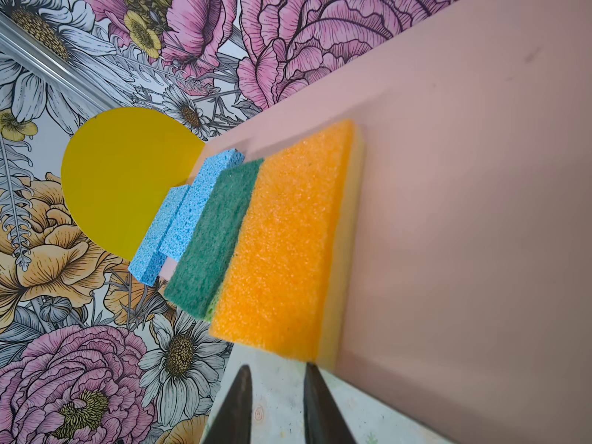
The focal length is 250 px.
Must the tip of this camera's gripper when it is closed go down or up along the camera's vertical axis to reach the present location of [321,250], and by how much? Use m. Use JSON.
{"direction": "up", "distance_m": 0.043}

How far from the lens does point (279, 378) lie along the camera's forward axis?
578 millimetres

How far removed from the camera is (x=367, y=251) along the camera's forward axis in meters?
0.117

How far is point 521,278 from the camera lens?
0.079m

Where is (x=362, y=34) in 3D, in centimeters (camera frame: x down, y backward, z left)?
(-20.4, -30.9, -7.5)

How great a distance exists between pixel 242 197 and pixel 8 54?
25.75 inches

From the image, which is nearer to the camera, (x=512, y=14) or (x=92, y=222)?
(x=512, y=14)

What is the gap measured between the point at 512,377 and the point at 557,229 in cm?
4.3

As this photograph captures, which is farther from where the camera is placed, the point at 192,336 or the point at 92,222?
the point at 192,336

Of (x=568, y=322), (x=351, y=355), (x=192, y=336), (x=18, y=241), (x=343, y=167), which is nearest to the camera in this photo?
(x=568, y=322)

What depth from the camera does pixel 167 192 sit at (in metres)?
0.353

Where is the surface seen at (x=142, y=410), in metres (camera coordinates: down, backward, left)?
(0.452, -0.585, 0.396)

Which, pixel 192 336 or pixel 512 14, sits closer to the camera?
pixel 512 14

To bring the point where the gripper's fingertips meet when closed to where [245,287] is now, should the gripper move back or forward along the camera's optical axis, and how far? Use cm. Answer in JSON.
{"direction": "forward", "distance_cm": 3.8}

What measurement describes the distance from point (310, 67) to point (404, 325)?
35.8 centimetres

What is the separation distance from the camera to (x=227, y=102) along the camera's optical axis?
0.466 meters

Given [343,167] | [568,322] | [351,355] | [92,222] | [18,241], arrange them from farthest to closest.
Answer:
[18,241] > [92,222] > [343,167] > [351,355] > [568,322]

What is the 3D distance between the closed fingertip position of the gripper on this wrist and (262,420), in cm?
60.1

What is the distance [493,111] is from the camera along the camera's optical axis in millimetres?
110

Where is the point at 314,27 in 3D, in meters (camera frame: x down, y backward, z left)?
(-0.220, -0.316, -0.020)

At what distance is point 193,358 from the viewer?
27.09 inches

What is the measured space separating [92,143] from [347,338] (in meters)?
0.357

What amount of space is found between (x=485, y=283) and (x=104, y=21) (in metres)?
0.578

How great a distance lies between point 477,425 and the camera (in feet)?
0.225

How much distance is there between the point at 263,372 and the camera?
0.615 metres

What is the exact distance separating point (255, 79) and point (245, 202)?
311 millimetres

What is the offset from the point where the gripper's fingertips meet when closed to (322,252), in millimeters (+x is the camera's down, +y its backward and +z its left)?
(-43, -17, -19)
